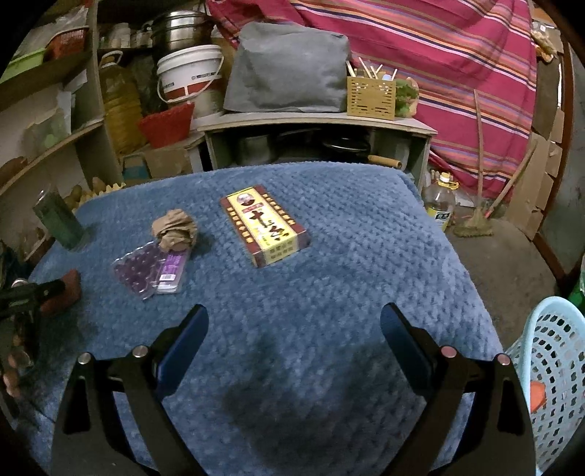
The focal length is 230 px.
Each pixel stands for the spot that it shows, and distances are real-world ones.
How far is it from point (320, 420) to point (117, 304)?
0.223 metres

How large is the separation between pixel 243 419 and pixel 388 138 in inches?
32.30

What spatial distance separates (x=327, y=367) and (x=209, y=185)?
30.8 centimetres

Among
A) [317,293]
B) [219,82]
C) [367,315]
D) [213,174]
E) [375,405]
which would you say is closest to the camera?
[375,405]

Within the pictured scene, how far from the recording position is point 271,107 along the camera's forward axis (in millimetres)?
694

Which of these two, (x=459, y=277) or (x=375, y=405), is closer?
(x=375, y=405)

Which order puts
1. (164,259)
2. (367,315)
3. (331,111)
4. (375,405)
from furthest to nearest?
(331,111) → (164,259) → (367,315) → (375,405)

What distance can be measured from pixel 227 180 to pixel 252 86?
0.587 metres

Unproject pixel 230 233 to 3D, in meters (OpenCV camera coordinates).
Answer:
(-0.075, -0.008, 0.260)

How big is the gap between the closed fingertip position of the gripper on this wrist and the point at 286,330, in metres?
0.047

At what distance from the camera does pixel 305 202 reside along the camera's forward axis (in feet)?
0.951

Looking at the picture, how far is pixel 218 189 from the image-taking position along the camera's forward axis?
32.5cm

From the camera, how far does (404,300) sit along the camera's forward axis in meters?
0.169

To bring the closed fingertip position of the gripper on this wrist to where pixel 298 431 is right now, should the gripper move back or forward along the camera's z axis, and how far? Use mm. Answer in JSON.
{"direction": "back", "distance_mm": 26}

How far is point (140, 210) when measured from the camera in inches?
12.17

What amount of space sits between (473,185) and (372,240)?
124.7 centimetres

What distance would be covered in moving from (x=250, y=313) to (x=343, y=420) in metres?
0.110

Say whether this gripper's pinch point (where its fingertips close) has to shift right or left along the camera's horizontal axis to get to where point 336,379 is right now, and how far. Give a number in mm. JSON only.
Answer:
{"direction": "right", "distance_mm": 28}

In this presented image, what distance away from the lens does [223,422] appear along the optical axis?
10.7cm

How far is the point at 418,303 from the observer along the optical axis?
0.537 feet

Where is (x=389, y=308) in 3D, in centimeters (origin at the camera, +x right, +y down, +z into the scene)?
(4.7, 3.3, 10.0)

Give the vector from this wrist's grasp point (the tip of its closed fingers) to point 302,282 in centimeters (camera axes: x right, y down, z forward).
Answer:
(0.7, 0.0, 6.9)

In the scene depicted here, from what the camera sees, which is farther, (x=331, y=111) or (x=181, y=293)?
(x=331, y=111)

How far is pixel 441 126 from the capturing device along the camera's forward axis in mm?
847

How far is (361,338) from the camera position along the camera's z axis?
151 mm

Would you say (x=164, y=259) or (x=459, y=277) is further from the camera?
(x=164, y=259)

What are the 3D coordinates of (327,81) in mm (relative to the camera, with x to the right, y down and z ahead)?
(105, -495, 571)
